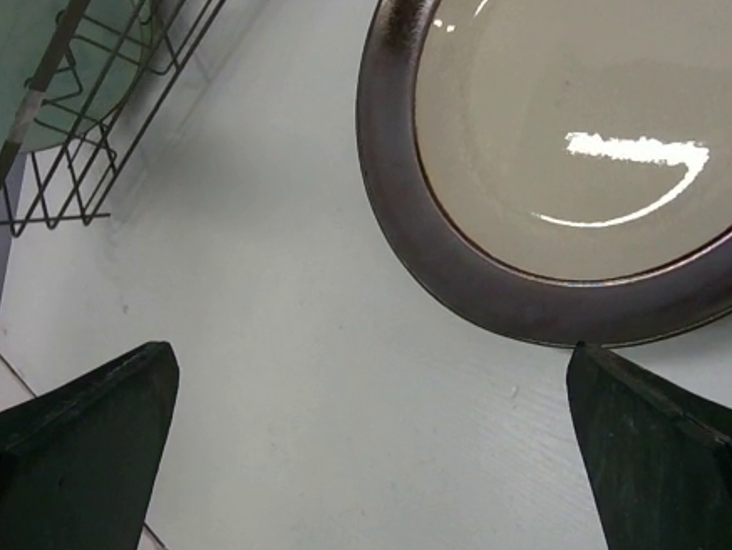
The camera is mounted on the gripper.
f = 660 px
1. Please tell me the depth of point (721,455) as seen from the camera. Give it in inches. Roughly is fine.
3 in
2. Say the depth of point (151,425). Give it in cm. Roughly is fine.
13 cm
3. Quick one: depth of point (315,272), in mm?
379 mm
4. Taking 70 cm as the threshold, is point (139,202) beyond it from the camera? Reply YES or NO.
NO
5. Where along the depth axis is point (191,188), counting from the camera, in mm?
476 mm
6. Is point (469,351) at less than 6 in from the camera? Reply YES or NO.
NO
